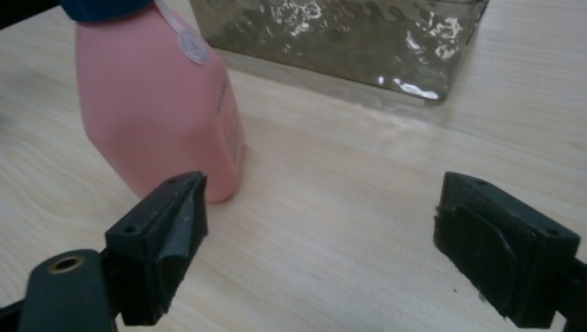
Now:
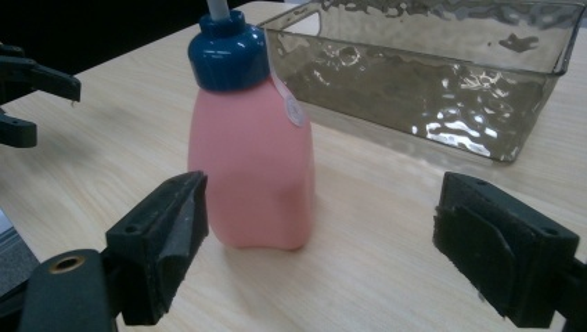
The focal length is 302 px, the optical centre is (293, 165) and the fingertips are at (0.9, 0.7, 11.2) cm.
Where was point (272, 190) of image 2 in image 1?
[177, 135]
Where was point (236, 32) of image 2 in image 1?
out of view
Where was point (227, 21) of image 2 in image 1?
out of view
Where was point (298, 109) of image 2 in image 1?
[199, 46]
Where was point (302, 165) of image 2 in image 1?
[210, 107]
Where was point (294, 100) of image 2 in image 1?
[193, 35]
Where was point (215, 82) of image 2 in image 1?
[85, 11]
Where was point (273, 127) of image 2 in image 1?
[167, 65]
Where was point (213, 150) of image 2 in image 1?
[102, 94]
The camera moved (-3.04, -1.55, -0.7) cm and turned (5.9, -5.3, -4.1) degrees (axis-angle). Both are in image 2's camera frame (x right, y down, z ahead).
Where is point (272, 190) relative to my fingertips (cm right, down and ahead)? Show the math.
In image 1: (177, 135)
Lens distortion: small
Corrected for the turn = (177, 135) rotated by (-5.9, 5.3, 4.1) degrees = (210, 160)
Disparity in x = 210 - 272 = -62 px
Pixels from centre = 210 - 293 = -83 px
Depth = (focal length * move right - pixels from centre * move ahead) / disparity = (302 * (-3.04) - (-83) * (-0.7)) / (-62) = (-918.08 - 58.1) / (-62) = -976.18 / (-62) = 15.7 cm
Right of the camera = (x - centre x) * depth / focal length = (272 - 293) * 15.7 / 302 = -1.1 cm
Down from the camera = (y - centre y) * depth / focal length = (190 - 165) * 15.7 / 302 = 1.3 cm
Offset = (right, down, depth) - fingertips = (-1.1, 1.3, 15.7) - (0.9, 0.7, 11.2) = (-2.0, 0.6, 4.5) cm
Would the fingertips close on that exact spot? no
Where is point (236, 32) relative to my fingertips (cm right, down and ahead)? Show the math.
In image 1: out of view, so can't triangulate
Depth by eye ~ 12.9 cm
Right of the camera = (x - centre x) * depth / focal length = (236 - 293) * 12.9 / 302 = -2.4 cm
Down from the camera = (y - centre y) * depth / focal length = (32 - 165) * 12.9 / 302 = -5.7 cm
Offset = (right, down, depth) - fingertips = (-2.4, -5.7, 12.9) - (0.9, 0.7, 11.2) = (-3.3, -6.4, 1.7) cm
Would the fingertips close on that exact spot? no
